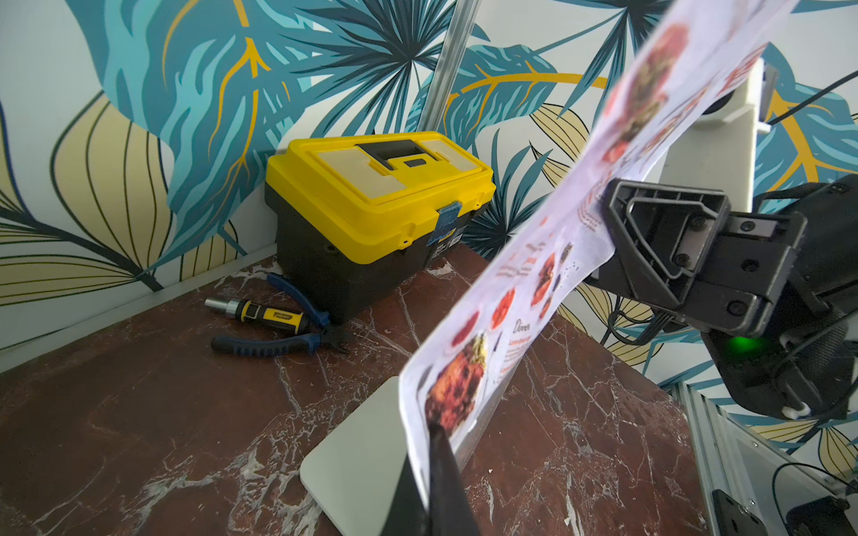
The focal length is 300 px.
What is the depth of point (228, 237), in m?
0.425
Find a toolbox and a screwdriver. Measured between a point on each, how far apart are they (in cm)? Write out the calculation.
Toolbox: at (373, 202), depth ≈ 32.5 cm
Screwdriver: at (239, 309), depth ≈ 35.6 cm
Offset in the image plane ≈ 20.0 cm
Depth offset = 35.6 − 32.5 = 3.1 cm
Total distance = √(offset in the image plane² + depth offset²) = √(20.0² + 3.1²) = 20.2 cm
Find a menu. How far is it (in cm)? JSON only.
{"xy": [498, 330], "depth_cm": 12.5}
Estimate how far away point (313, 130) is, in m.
0.449
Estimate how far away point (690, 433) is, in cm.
53.2
